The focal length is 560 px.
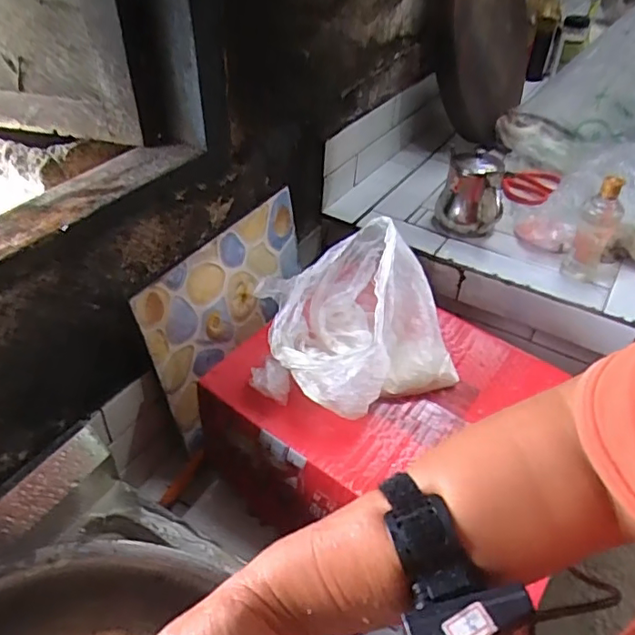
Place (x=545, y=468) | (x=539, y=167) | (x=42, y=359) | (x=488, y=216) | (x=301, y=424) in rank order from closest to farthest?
(x=545, y=468)
(x=42, y=359)
(x=301, y=424)
(x=488, y=216)
(x=539, y=167)

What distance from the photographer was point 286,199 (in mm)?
782

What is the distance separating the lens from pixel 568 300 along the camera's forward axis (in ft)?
2.53

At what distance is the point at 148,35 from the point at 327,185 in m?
0.40

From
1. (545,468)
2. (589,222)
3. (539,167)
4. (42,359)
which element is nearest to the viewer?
(545,468)

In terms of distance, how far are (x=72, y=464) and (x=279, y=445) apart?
0.690ft

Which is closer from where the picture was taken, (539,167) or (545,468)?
(545,468)

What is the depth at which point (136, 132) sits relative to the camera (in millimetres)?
618

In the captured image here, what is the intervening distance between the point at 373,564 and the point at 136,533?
37.5cm

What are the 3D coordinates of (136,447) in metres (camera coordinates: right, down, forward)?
(-0.236, 0.168, 0.730)

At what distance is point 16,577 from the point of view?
43.0 centimetres

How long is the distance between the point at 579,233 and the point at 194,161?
519 mm

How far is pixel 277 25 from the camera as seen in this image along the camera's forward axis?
2.049 feet

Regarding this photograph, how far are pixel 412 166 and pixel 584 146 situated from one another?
12.24 inches

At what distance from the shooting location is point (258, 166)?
711mm

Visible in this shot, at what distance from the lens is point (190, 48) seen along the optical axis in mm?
558

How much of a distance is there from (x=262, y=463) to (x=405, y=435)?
0.16 metres

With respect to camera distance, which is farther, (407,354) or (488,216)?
(488,216)

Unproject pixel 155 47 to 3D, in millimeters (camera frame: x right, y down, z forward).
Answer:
(-167, -277, 576)

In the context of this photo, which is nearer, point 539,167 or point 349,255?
point 349,255

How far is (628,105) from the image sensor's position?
970mm

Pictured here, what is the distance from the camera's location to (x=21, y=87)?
2.088 feet

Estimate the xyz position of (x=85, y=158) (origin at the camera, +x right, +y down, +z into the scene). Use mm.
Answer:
(-278, -190, 673)
